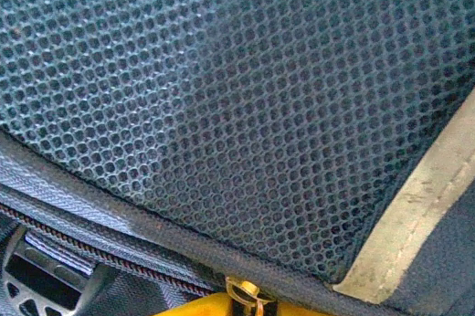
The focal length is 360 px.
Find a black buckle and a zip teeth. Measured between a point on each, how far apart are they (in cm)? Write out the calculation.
Black buckle: at (50, 282), depth: about 9.8 cm
Zip teeth: at (98, 254), depth: about 9.0 cm
Offset across the image: about 2.0 cm
Depth offset = 9.8 - 9.0 = 0.8 cm
Distance = sqrt(offset across the image^2 + depth offset^2) = sqrt(2.0^2 + 0.8^2) = 2.2 cm
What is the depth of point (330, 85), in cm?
7.6
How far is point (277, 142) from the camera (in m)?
0.080
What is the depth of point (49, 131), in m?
0.083
